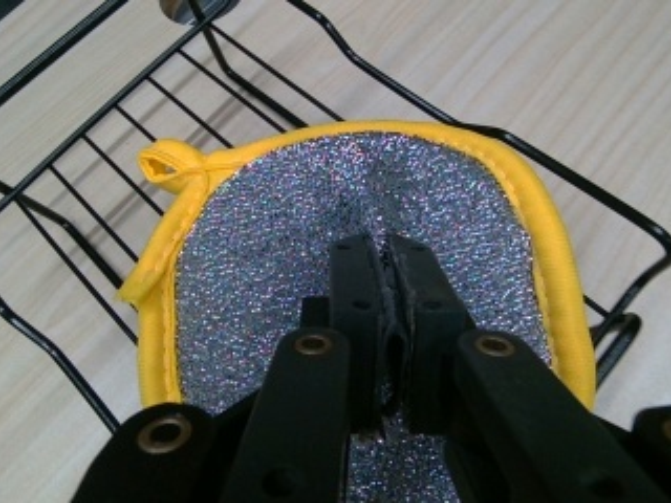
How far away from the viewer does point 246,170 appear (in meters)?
0.145

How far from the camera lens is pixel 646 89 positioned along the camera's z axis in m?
0.196

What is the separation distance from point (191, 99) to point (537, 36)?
168mm

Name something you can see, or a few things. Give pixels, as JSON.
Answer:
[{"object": "black wire rack", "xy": [665, 244]}]

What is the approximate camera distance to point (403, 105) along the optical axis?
20.8cm

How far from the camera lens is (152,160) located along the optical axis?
0.165 metres

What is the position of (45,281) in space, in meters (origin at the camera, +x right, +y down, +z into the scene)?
(-0.130, 0.014, 0.203)

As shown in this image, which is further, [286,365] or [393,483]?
[393,483]

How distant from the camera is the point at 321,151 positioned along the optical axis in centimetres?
14.1

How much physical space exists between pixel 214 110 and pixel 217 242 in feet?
0.356

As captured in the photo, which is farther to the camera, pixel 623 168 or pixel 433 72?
pixel 433 72

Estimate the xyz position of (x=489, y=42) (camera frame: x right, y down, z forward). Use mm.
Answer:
(72, -98, 213)

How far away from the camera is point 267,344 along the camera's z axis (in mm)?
123

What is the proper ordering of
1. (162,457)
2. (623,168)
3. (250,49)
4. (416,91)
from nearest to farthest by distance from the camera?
(162,457)
(623,168)
(416,91)
(250,49)

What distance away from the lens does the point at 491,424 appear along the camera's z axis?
60 millimetres

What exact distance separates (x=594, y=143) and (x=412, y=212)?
11.0 centimetres

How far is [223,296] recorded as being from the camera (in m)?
0.131

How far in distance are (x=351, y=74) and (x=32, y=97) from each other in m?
0.169
